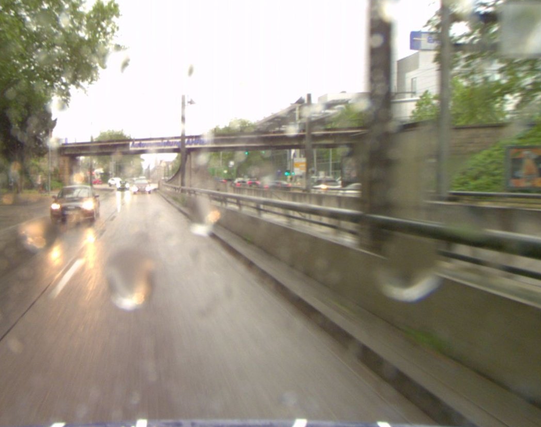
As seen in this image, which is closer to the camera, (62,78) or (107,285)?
(107,285)

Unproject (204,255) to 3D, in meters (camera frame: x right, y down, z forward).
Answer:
(-1.58, 0.92, 10.49)

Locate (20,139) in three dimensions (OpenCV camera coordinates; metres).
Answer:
(-23.12, -6.75, 39.04)

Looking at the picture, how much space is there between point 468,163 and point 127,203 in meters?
27.4

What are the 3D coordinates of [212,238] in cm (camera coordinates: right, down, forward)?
(-161, 63, 1217)

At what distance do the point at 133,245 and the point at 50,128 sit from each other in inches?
1373

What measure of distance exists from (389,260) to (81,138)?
63.3 m

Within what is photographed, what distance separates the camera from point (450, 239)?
17.4m

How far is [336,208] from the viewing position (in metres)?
26.5

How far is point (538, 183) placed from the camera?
3514cm

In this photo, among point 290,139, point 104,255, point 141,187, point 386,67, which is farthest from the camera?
point 290,139

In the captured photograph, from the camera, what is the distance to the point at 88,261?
361 inches

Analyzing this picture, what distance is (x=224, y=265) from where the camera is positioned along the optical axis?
9.31m

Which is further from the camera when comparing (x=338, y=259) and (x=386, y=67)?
(x=338, y=259)

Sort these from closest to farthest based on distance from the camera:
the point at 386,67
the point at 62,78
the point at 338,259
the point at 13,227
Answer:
the point at 386,67, the point at 338,259, the point at 13,227, the point at 62,78

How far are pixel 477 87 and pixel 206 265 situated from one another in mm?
28513

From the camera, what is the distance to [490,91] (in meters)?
33.7

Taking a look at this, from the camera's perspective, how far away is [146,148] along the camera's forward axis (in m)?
57.1

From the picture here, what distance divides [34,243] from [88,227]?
4.22 m

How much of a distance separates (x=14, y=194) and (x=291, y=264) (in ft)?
126

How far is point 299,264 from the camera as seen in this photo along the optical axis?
284 inches

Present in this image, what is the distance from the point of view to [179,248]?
11.2 meters

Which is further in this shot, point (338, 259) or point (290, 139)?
point (290, 139)
